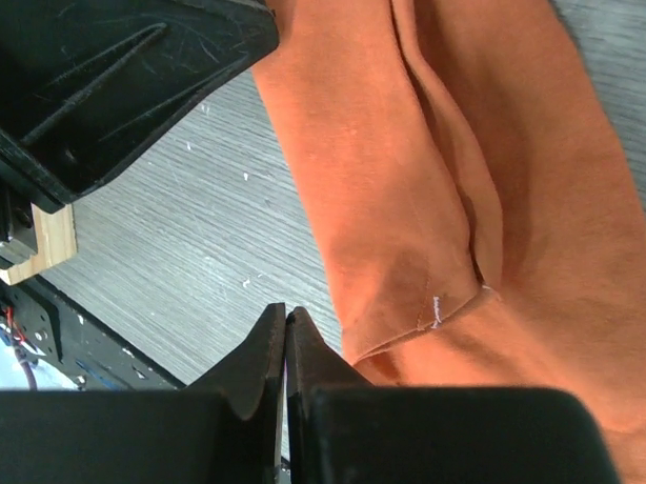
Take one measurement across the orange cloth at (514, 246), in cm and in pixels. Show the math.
Actual size ≈ 10.1 cm
Edges: (341, 321), (636, 195)
Size in the image = sqrt((636 - 341)^2 + (321 - 195)^2) = 321 px
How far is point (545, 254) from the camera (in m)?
0.130
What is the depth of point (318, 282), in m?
0.202
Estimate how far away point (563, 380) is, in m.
0.142
